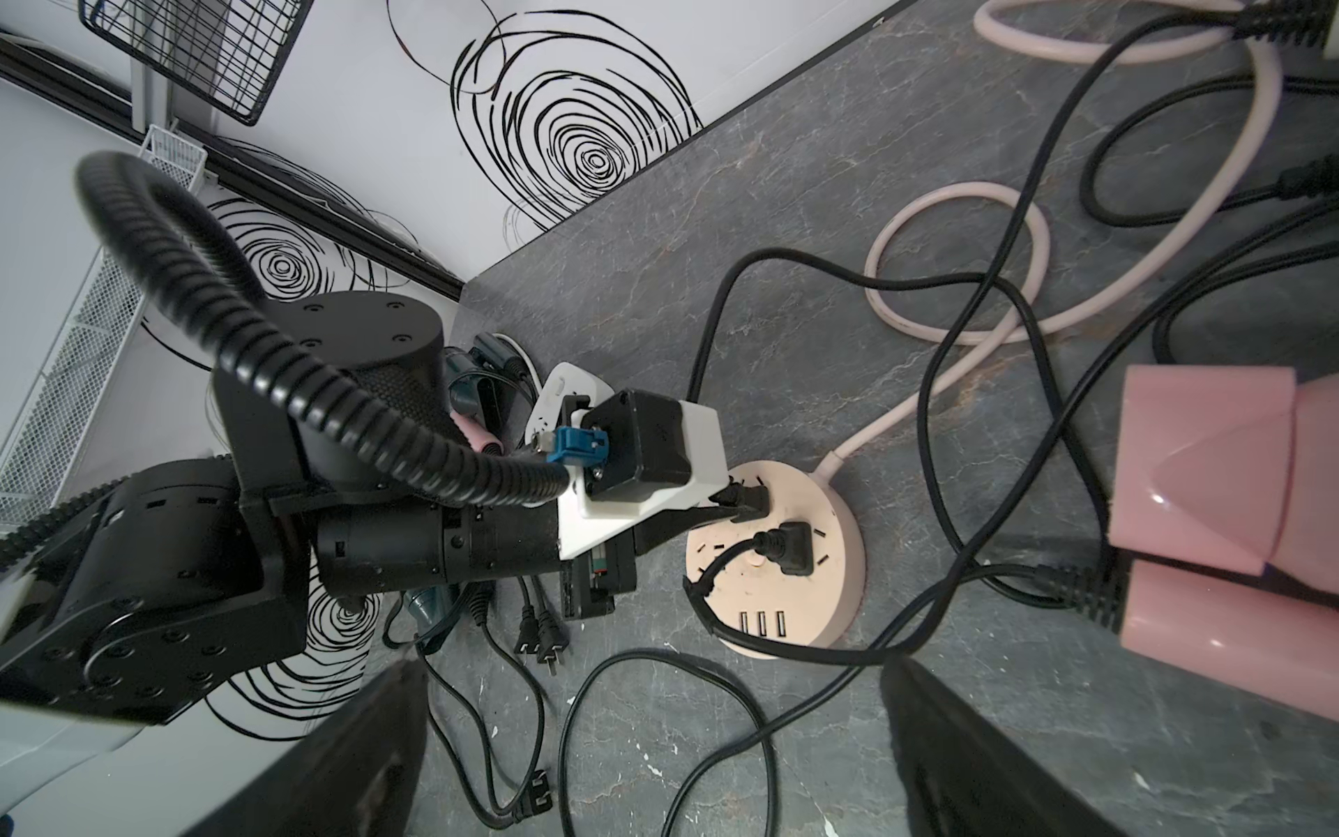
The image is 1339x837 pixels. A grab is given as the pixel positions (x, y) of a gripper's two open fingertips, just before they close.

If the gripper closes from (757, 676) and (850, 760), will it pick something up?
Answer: Yes

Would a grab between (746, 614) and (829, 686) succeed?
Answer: No

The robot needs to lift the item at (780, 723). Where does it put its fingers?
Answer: [[757, 706], [777, 762]]

